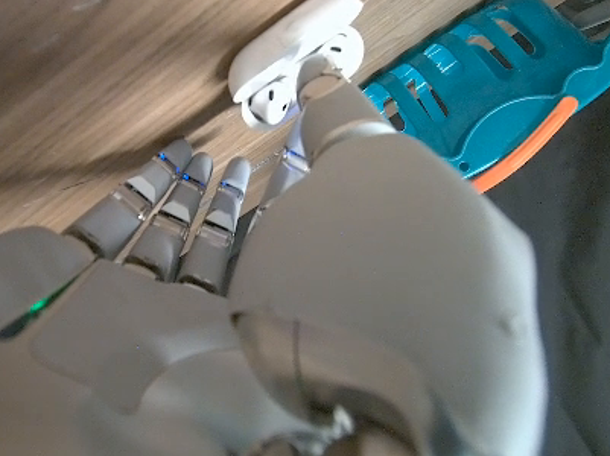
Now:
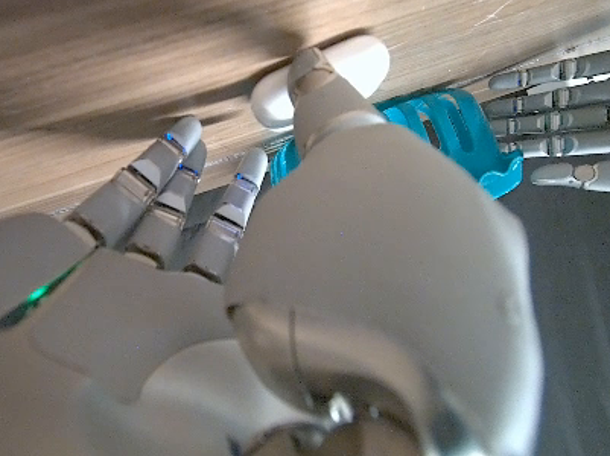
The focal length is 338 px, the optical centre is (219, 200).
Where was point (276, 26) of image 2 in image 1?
[217, 34]
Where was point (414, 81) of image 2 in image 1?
[438, 13]
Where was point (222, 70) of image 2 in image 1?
[195, 88]
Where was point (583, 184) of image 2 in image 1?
out of view
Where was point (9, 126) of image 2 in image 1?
[46, 192]
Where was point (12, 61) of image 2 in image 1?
[16, 144]
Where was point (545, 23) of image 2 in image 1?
out of view
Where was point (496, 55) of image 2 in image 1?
out of view
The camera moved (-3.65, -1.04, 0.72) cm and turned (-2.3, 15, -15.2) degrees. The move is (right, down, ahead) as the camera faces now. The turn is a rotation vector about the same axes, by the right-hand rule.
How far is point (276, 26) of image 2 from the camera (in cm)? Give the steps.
Same point in image 1: (217, 34)
Lens distortion: small, but non-square pixels can throw off triangulation
Depth by eye ~ 11.4 cm
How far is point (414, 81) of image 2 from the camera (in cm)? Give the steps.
Same point in image 1: (438, 13)
Lens distortion: small, but non-square pixels can throw off triangulation
Depth by eye ~ 26.8 cm
